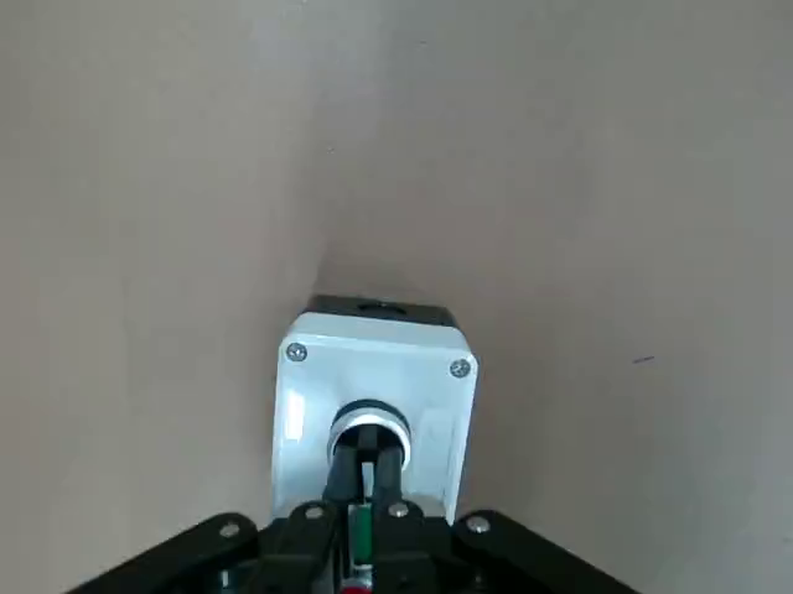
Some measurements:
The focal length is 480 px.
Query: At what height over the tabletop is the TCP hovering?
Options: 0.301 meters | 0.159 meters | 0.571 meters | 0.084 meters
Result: 0.084 meters
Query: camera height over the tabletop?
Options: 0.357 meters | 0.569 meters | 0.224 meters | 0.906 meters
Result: 0.224 meters
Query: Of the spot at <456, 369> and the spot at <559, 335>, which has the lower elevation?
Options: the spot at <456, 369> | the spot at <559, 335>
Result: the spot at <559, 335>
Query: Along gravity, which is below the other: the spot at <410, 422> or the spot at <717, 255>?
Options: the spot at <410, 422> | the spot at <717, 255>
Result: the spot at <717, 255>
